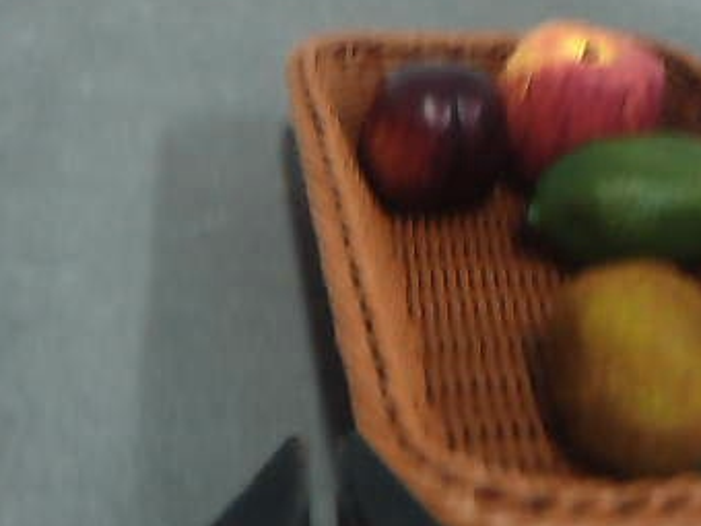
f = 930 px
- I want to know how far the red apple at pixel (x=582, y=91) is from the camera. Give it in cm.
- approximately 37.9 centimeters
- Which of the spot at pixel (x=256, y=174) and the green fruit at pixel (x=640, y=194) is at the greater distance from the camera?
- the spot at pixel (x=256, y=174)
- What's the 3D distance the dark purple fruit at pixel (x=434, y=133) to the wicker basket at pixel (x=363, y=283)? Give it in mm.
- approximately 121 millimeters
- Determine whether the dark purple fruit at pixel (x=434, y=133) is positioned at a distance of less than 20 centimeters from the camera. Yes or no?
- no
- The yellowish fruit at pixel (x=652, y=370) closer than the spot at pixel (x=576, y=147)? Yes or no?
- yes
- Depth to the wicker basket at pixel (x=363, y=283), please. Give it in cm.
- approximately 27.0 centimeters
